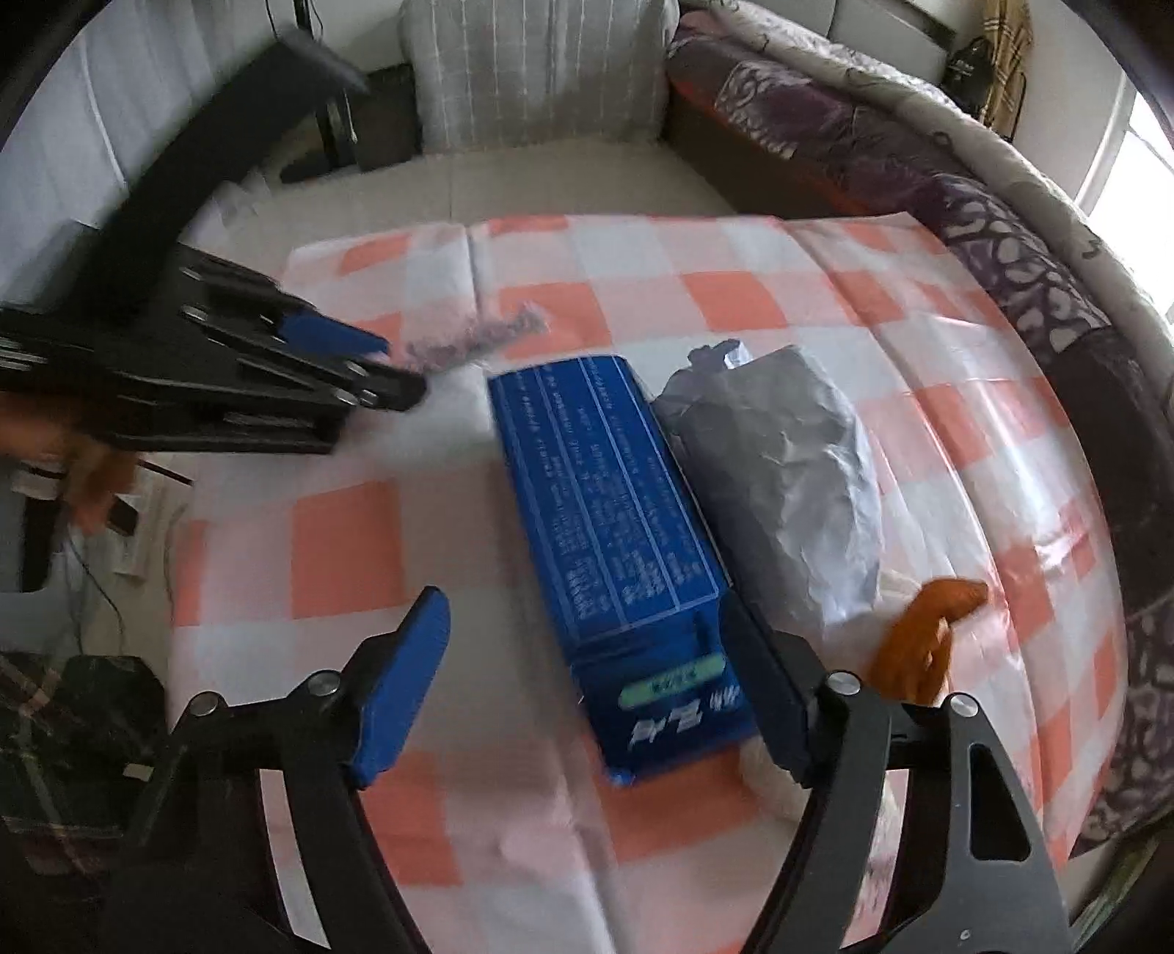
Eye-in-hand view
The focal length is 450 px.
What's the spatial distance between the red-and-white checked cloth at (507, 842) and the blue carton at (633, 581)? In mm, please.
108 millimetres.

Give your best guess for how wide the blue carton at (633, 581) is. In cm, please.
5.6 centimetres.

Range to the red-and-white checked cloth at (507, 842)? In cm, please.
12.2 centimetres.

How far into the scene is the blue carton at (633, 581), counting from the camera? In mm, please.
138 millimetres.

